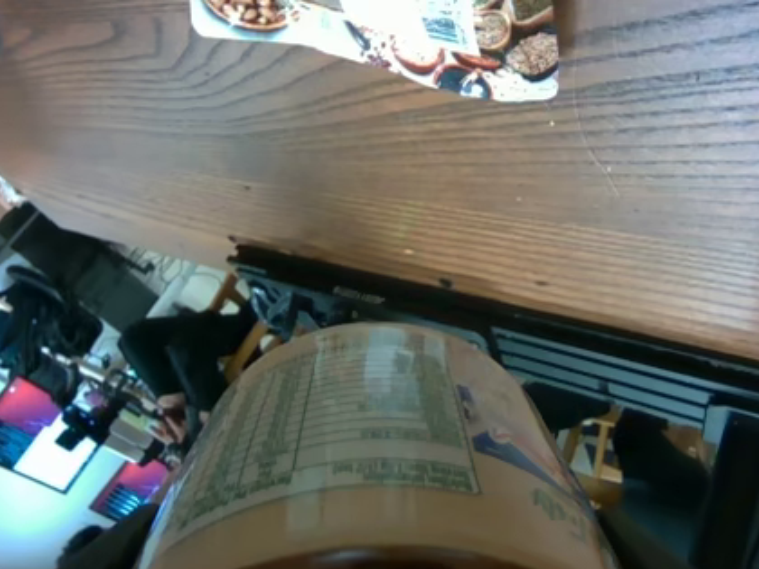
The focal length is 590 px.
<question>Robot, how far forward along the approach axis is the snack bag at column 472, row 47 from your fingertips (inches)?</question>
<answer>5.7</answer>
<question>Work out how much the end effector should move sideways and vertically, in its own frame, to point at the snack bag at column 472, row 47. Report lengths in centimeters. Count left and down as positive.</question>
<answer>[-2.6, -7.3]</answer>
